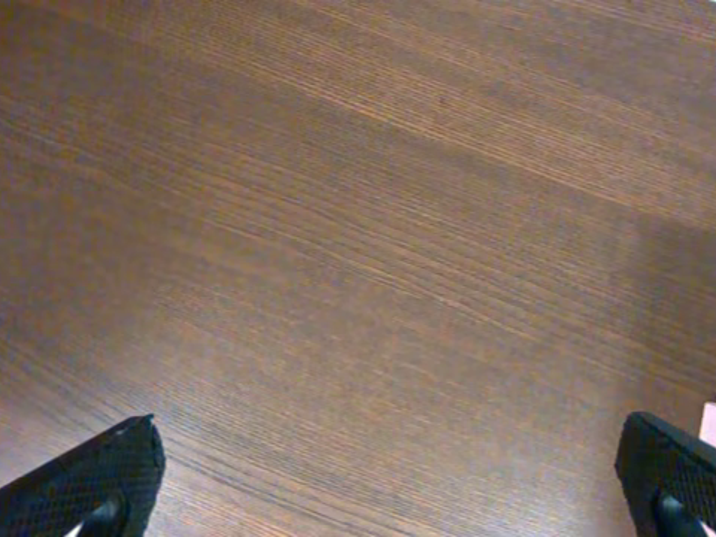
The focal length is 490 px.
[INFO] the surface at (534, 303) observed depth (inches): 12.2
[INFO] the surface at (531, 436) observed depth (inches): 12.0
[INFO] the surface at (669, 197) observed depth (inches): 11.9
